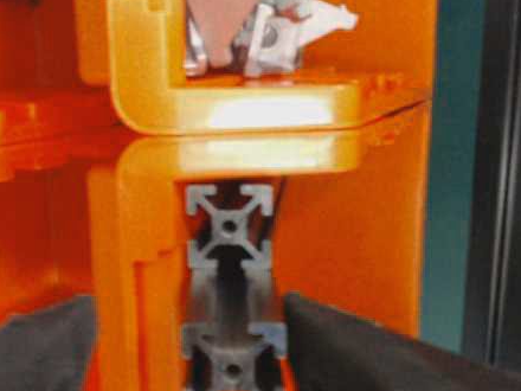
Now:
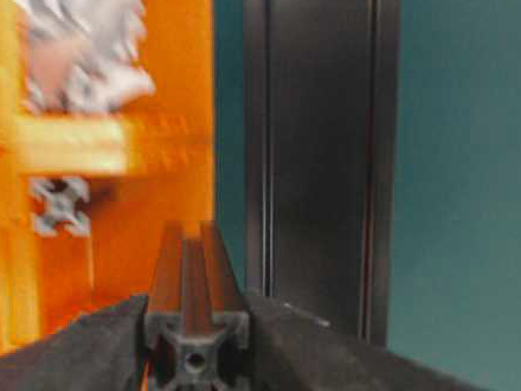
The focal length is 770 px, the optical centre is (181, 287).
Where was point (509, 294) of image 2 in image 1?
out of view
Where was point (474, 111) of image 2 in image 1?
out of view
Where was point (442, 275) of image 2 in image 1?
out of view
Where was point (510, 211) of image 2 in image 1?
out of view
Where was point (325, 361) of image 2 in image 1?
on the gripper
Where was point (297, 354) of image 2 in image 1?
on the gripper
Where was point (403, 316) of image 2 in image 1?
out of view
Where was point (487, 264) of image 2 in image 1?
out of view
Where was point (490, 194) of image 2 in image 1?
out of view
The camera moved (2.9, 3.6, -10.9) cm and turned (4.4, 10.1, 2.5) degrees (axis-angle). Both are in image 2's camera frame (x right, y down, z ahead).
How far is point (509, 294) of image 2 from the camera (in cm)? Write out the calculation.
Match in image 1: out of view, so can't triangulate
Depth: about 40.6 cm
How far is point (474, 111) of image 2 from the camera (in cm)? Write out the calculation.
Match in image 1: out of view, so can't triangulate
Depth: about 38.7 cm
